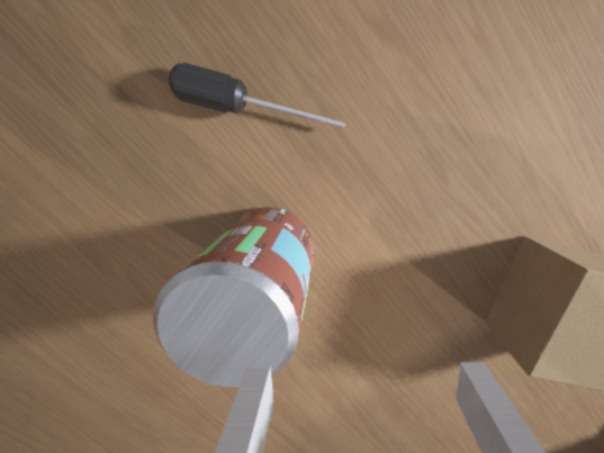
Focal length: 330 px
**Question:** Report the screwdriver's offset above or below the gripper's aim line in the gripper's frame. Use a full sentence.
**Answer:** Relative to where the jaws point in the wrist view, the screwdriver is 10.5 centimeters up.

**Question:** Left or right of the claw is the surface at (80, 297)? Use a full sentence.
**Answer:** In this image, the surface at (80, 297) sits on the gripper's left.

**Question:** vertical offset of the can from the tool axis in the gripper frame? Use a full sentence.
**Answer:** In the eye-in-hand camera, the up/down gap between the gripper's aim and the can is 1.4 centimeters up.

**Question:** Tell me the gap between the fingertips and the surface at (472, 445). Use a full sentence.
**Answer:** The distance separating the surface at (472, 445) from the fingertips is 29.9 centimeters.

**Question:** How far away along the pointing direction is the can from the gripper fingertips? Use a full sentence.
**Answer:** The axial distance from the jaws to the can is 3.4 centimeters.

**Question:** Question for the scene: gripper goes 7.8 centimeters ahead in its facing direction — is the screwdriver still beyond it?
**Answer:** yes

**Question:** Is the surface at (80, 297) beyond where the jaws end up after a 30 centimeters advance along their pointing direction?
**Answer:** no

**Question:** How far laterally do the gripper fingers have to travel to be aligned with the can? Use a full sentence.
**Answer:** Measured left/right from the fingertips, the can sits 5.1 centimeters left.

